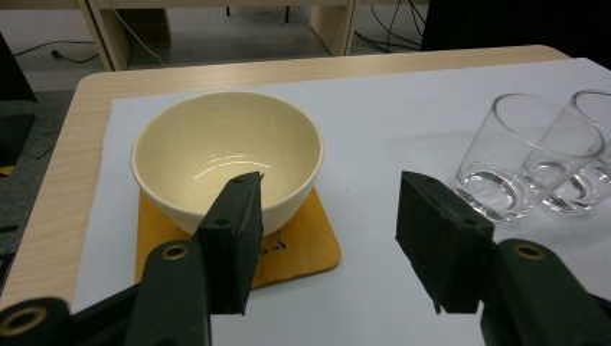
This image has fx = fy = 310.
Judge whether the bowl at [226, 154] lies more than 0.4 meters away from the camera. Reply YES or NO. NO
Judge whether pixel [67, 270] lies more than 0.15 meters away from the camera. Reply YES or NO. YES
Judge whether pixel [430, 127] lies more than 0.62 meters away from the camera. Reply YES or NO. NO
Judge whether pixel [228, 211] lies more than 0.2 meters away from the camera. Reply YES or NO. NO
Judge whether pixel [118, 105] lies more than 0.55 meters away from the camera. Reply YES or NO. NO
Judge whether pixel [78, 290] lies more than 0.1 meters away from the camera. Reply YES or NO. YES
